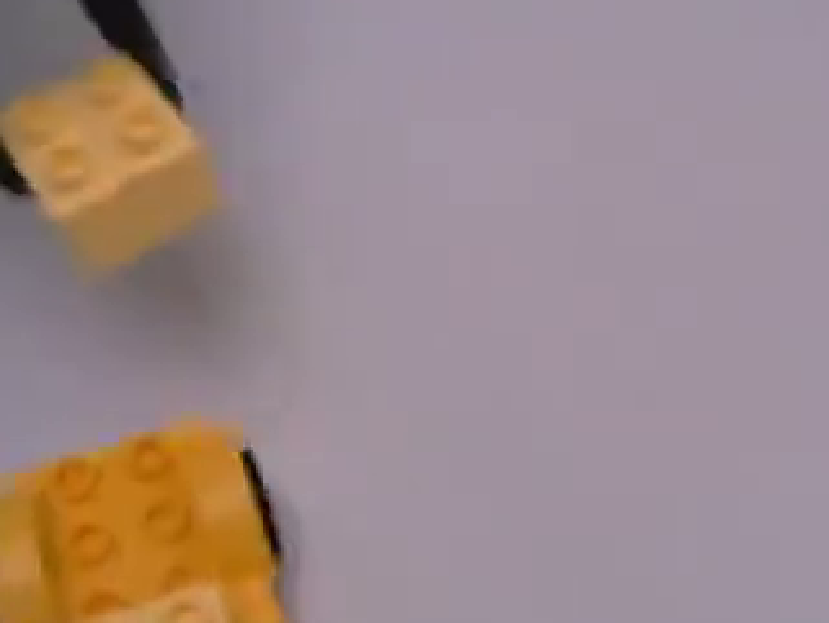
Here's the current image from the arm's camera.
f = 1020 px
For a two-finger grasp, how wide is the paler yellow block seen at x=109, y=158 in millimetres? 33 mm
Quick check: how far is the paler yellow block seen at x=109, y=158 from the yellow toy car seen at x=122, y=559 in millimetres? 85 mm
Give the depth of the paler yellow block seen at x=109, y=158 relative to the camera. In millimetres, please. 204 mm
